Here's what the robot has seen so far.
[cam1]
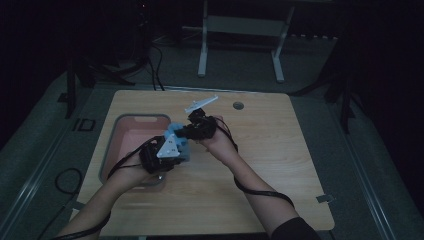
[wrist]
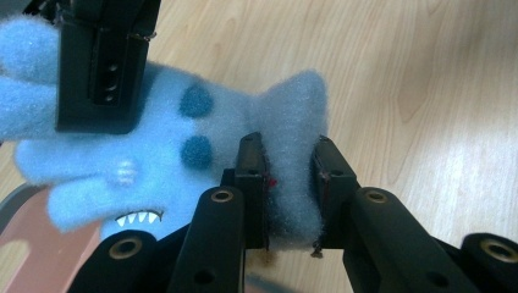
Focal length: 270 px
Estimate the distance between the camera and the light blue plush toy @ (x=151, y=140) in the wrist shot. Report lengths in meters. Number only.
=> 0.095
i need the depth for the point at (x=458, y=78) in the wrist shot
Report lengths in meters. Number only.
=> 0.234
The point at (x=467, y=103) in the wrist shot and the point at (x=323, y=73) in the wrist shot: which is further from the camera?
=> point at (x=323, y=73) in the wrist shot
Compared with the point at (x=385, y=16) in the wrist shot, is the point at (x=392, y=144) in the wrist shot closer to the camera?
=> yep
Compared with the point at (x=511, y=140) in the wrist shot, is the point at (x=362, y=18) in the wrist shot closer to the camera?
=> nope
